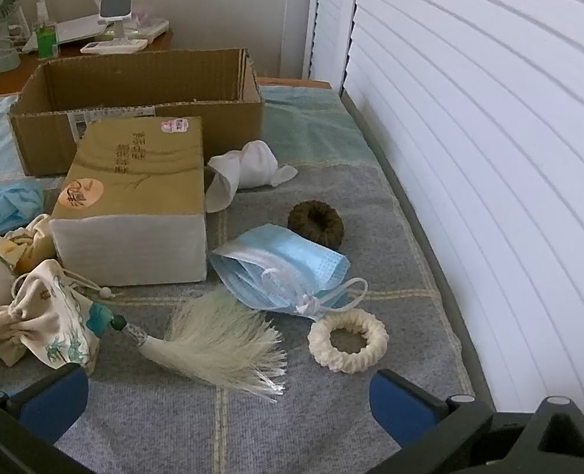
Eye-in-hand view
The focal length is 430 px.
**Question:** What depth would a depth sensor at the camera report for the cream scrunchie @ <349, 339>?
**Answer:** Approx. 26.0 centimetres

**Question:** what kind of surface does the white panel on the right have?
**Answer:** It has parallel ridges or slats running along it.

**Question:** Depth comparison between point <330, 174> and the cream tassel @ <222, 342>: which is farther?
**Answer:** Point <330, 174>

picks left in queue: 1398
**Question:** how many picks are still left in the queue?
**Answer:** 1398 picks

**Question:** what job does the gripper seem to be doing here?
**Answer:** It seems to be picking up or sorting small soft items on the grey cloth, possibly into a box.

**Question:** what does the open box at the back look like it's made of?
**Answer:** It looks like brown cardboard.

